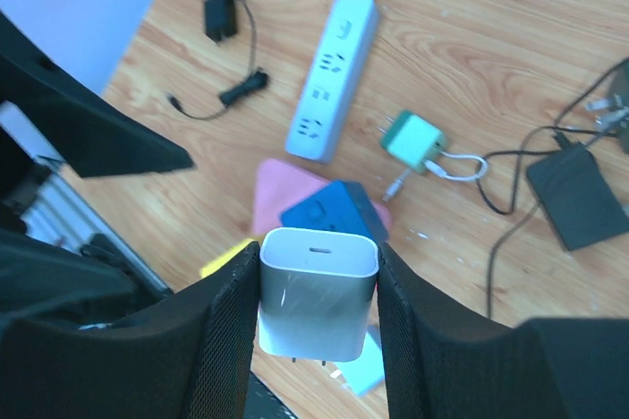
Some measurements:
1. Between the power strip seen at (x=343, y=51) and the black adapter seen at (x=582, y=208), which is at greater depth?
The power strip.
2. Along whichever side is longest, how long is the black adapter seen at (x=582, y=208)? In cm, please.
7.1 cm.
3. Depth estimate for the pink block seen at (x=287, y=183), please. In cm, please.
36.3 cm.
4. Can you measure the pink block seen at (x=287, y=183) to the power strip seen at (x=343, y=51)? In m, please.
0.145 m.
